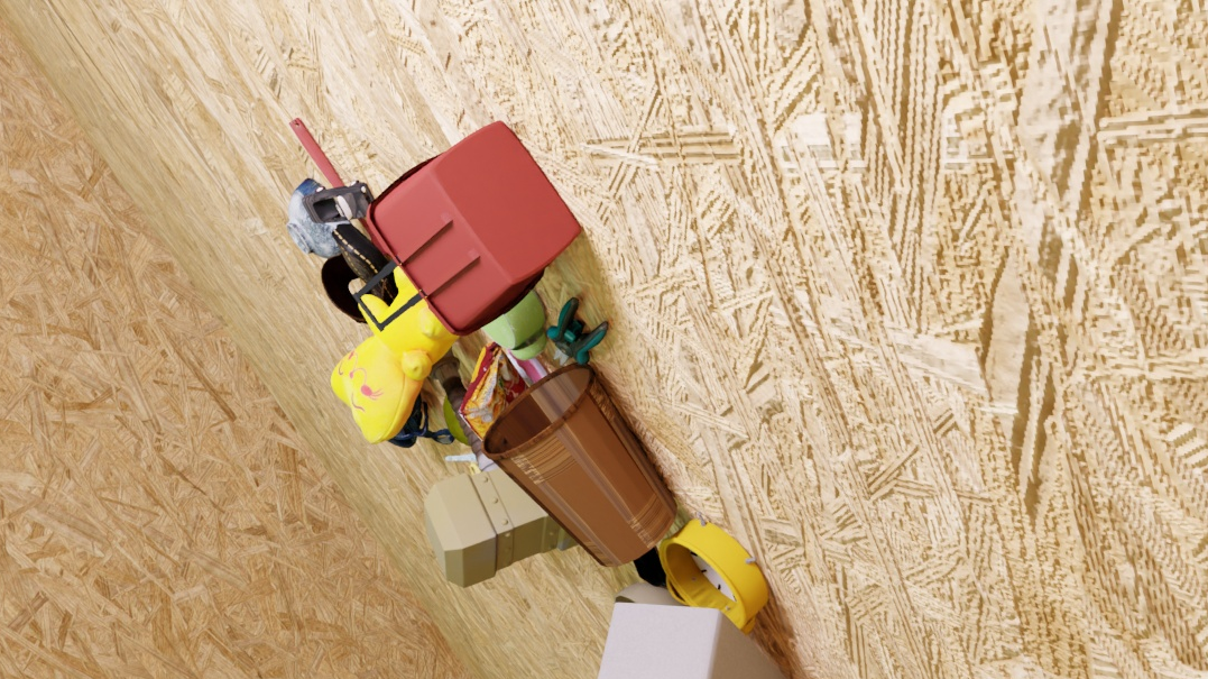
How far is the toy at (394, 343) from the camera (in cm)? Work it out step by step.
Edge pixels: (395, 266), (371, 442)
True span ≈ 20.6 cm
Apparent span = sqrt((395 - 371)^2 + (442 - 266)^2) = 178 px
Focal length ≈ 1030 px
Depth = focal length * true span / apparent span = 1030 * 20.6 / 178 = 119.2 cm
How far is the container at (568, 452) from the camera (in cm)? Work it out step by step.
Edge pixels: (520, 395), (667, 535)
True span ≈ 19.8 cm
Apparent span = sqrt((667 - 520)^2 + (535 - 395)^2) = 203 px
Depth = focal length * true span / apparent span = 1030 * 19.8 / 203 = 100.5 cm
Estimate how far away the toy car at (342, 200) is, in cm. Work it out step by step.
Edge pixels: (305, 210), (372, 196)
True span ≈ 8.0 cm
Apparent span = sqrt((372 - 305)^2 + (210 - 196)^2) = 68 px
Depth = focal length * true span / apparent span = 1030 * 8.0 / 68 = 121.2 cm
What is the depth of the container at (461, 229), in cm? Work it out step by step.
Edge pixels: (407, 276), (541, 170)
True span ≈ 14.7 cm
Apparent span = sqrt((541 - 407)^2 + (276 - 170)^2) = 171 px
Depth = focal length * true span / apparent span = 1030 * 14.7 / 171 = 88.5 cm
